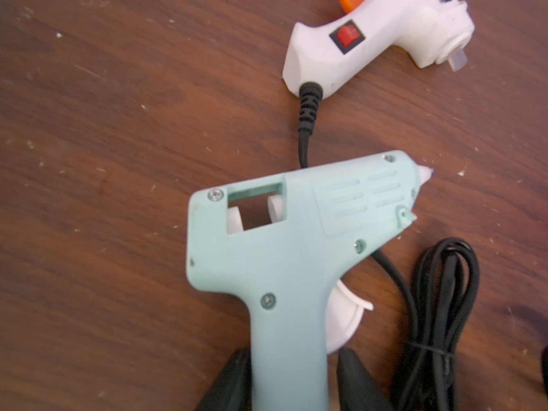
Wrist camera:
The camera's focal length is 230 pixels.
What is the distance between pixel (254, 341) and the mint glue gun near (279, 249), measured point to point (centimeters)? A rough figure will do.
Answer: 3 cm
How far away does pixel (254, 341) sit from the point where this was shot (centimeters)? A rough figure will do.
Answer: 7 cm
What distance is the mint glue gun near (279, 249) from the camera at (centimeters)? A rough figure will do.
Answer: 8 cm
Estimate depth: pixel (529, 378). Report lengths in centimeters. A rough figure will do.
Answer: 11 cm
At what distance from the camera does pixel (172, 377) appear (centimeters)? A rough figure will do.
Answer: 9 cm
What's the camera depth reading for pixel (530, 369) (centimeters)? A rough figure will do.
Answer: 11 cm
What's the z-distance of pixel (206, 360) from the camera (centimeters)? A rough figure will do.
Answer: 9 cm
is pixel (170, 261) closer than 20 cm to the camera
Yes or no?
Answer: yes
